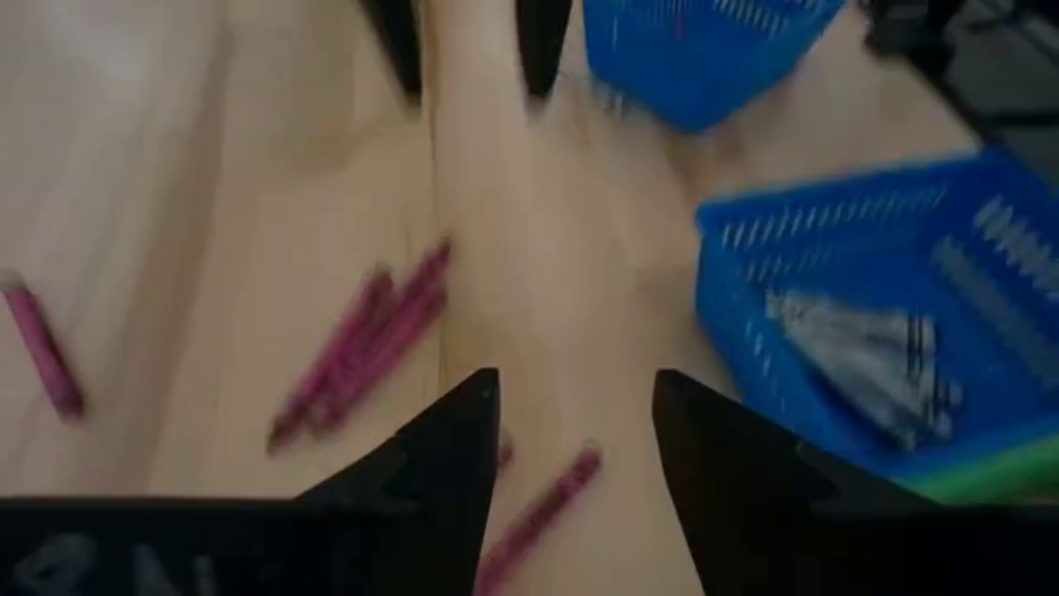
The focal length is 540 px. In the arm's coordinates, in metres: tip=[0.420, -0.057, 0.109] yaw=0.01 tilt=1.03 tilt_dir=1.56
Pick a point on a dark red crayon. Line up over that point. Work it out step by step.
Dark red crayon: pixel (508, 552)
Where the gripper would land: (556, 541)
Offset right in the image ≈ -0.017 m
Offset up in the image ≈ -0.004 m
Image right, in the arm's axes = (cos(yaw), sin(yaw)) = (cos(0.01), sin(0.01)) = (1.000, 0.010)
Image up, in the arm's axes = (-sin(yaw), cos(yaw)) = (-0.010, 1.000)
Move = offset right × image right + offset up × image up = -0.017 × (1.000, 0.010) + (-0.004) × (-0.010, 1.000) = (-0.017, -0.004) m
New position = tip + move = (0.420, -0.057) + (-0.017, -0.004) = (0.403, -0.061) m
Distance to move = √((-0.017)² + (-0.004)²) = 0.017 m
Lined up already (within 0.02 m)? 0.017 < 0.02, so yes
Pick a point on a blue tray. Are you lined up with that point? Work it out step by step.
Blue tray: pixel (920, 239)
Where the gripper would land: (556, 541)
Offset right in the image ≈ 0.182 m
Offset up in the image ≈ 0.134 m
Image right, in the arm's axes = (cos(yaw), sin(yaw)) = (cos(0.01), sin(0.01)) = (1.000, 0.010)
Image up, in the arm's axes = (-sin(yaw), cos(yaw)) = (-0.010, 1.000)
Move = offset right × image right + offset up × image up = 0.182 × (1.000, 0.010) + 0.134 × (-0.010, 1.000) = (0.181, 0.136) m
New position = tip + move = (0.420, -0.057) + (0.181, 0.136) = (0.601, 0.079) m
Distance to move = √(0.181² + 0.136²) = 0.226 m
Lined up (within 0.02 m)? 0.226 ≥ 0.02, so no
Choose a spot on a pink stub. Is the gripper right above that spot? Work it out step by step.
Pink stub: pixel (50, 353)
Where the gripper would land: (556, 541)
Offset right in the image ≈ -0.209 m
Offset up in the image ≈ 0.069 m
Image right, in the arm's axes = (cos(yaw), sin(yaw)) = (cos(0.01), sin(0.01)) = (1.000, 0.010)
Image up, in the arm's axes = (-sin(yaw), cos(yaw)) = (-0.010, 1.000)
Move = offset right × image right + offset up × image up = -0.209 × (1.000, 0.010) + 0.069 × (-0.010, 1.000) = (-0.210, 0.067) m
New position = tip + move = (0.420, -0.057) + (-0.210, 0.067) = (0.210, 0.010) m
Distance to move = √((-0.210)² + 0.067²) = 0.220 m
Lined up (within 0.02 m)? 0.220 ≥ 0.02, so no
